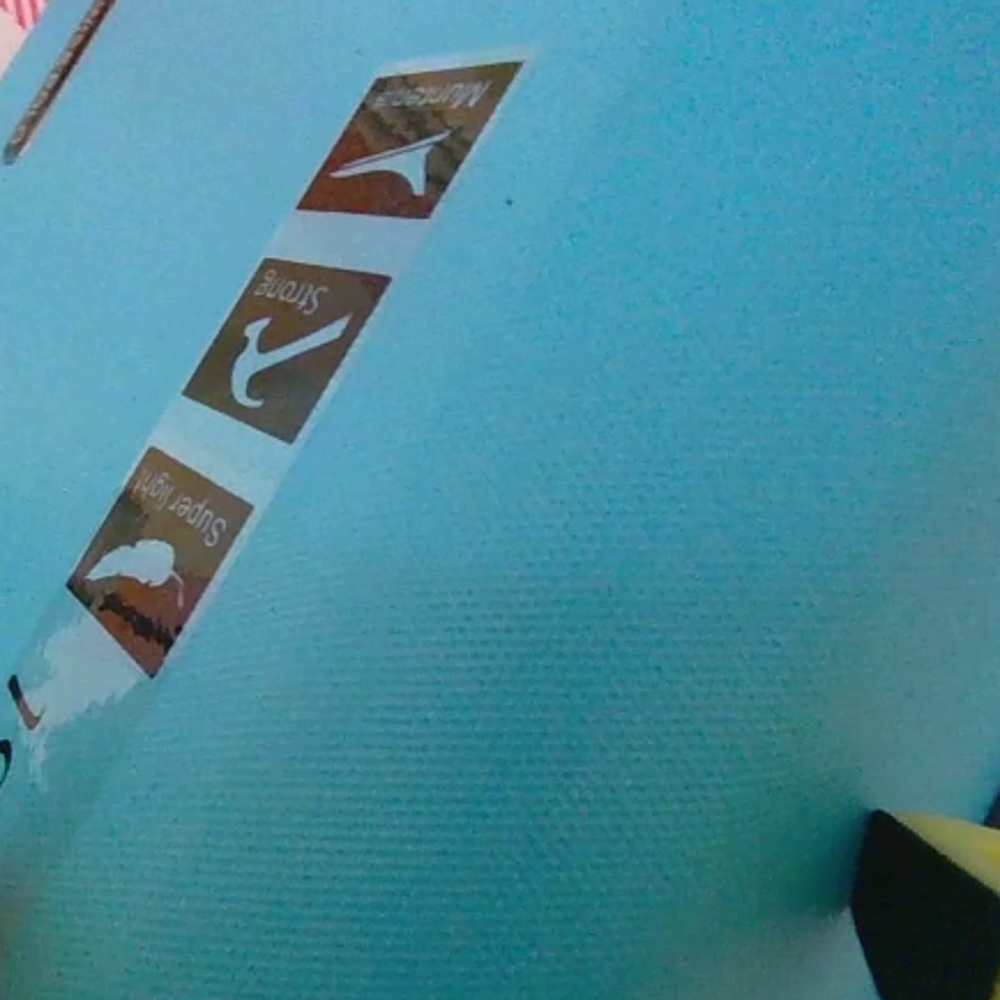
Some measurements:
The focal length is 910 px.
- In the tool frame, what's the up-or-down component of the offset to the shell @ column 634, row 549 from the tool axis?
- 3.2 cm up.
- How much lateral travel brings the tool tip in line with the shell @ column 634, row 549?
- 2.2 cm to the right.
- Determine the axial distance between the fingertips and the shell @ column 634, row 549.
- ~1.0 cm.
